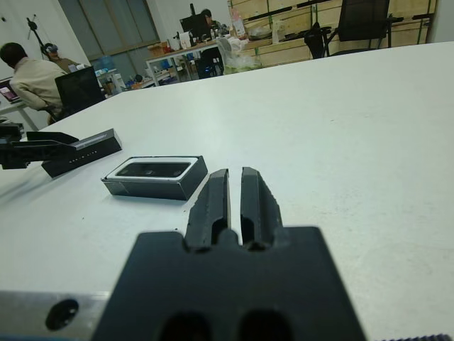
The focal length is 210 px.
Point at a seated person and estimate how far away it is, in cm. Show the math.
Pixel: (25, 72)
Opposite edges: (20, 98), (41, 59)
Size in the image = √((41 - 20)² + (98 - 59)²) = 44 px
True size ≈ 38.8 cm
Distance from the camera = focal length × true size / size in the image = 210 × 38.8 / 44 = 185.2 cm
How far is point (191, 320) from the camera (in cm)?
4.4
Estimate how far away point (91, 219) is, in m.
0.213
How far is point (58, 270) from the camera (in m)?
0.167
